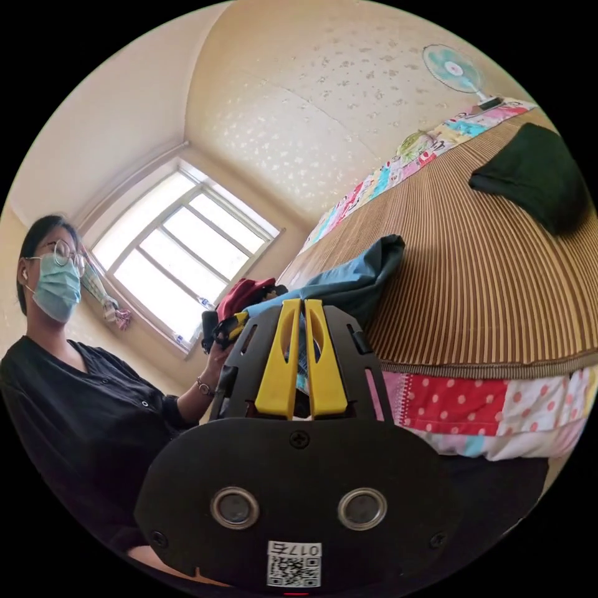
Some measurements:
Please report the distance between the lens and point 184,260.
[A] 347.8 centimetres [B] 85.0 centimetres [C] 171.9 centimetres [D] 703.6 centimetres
C
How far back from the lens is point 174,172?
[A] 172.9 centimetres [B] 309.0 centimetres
A
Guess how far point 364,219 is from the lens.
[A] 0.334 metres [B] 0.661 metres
B
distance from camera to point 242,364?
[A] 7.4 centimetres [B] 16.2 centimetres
A
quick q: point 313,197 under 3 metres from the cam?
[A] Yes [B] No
A
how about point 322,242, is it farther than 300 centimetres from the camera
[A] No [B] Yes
A
